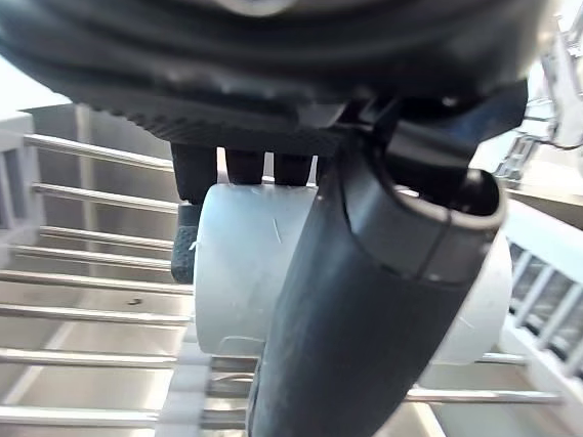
Along the camera's viewing axis, the spot at pixel (547, 352) is 0.183 metres out.
The camera depth at the spot at pixel (440, 3) is 0.044 metres.
The depth of the spot at pixel (399, 396) is 0.071 metres.
For the spot at pixel (505, 244) versus the spot at pixel (323, 148), the deeper object is the spot at pixel (505, 244).
In camera coordinates, the spot at pixel (356, 171) has a depth of 0.058 metres.
The spot at pixel (49, 39) is at a depth of 0.047 metres.
